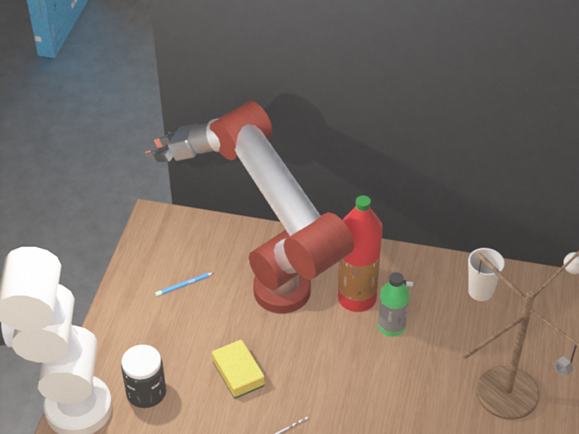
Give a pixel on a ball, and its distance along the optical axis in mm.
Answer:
[572,265], 2225 mm

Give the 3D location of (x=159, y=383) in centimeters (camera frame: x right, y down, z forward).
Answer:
(-26.5, 33.9, 235.3)

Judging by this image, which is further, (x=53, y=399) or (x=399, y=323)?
(x=399, y=323)

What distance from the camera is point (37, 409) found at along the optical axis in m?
3.134

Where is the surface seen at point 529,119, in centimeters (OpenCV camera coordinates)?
(56.0, -22.7, 269.0)

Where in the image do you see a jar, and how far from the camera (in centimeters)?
[143, 376], 231.1 centimeters

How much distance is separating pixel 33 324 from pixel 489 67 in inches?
46.45

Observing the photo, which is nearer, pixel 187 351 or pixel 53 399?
pixel 53 399

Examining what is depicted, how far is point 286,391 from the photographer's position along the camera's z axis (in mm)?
2420

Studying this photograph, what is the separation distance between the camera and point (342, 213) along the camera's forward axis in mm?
3058

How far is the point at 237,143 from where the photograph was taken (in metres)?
2.587

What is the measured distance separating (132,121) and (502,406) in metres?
1.970

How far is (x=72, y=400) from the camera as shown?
2266 mm

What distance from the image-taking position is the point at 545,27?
2496 millimetres

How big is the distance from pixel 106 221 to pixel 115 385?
4.088 feet

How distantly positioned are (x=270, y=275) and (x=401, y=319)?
0.976 ft

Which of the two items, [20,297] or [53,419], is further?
[53,419]

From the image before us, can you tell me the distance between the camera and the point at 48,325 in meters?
2.128

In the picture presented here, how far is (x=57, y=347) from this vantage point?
215.8 cm
